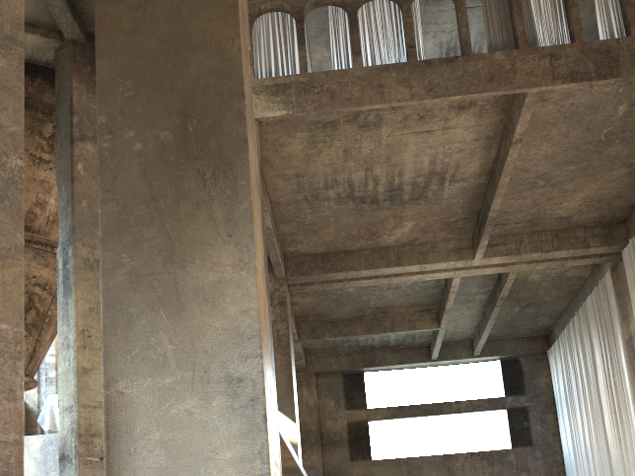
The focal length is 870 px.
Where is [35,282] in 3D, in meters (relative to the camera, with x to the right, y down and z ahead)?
(-2.79, 0.43, 8.54)

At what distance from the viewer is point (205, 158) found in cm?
631

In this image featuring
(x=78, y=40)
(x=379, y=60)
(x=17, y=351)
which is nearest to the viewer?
(x=17, y=351)

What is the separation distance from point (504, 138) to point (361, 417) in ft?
49.0

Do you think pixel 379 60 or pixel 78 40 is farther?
pixel 379 60

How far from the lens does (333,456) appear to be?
28.6 m

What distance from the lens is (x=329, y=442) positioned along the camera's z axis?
28789mm

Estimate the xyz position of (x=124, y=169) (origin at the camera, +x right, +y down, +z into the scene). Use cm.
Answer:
(-137, -48, 632)

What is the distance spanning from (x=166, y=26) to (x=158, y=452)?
3188 mm

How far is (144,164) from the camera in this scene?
249 inches

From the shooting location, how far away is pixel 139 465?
5.47 meters

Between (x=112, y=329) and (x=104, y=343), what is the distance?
0.37ft

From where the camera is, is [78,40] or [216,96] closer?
[216,96]

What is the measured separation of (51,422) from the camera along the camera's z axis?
1360cm

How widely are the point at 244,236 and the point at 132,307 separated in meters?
0.91

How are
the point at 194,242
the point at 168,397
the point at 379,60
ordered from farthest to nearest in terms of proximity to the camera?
the point at 379,60 → the point at 194,242 → the point at 168,397

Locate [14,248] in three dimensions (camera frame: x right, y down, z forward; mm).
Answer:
(-1907, 67, 5474)

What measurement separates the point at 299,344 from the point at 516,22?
1397 cm

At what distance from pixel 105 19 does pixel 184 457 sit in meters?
3.38

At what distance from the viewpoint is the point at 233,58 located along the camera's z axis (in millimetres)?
6611

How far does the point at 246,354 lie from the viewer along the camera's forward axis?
18.8ft

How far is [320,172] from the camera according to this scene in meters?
17.5

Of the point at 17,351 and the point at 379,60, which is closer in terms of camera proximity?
the point at 17,351
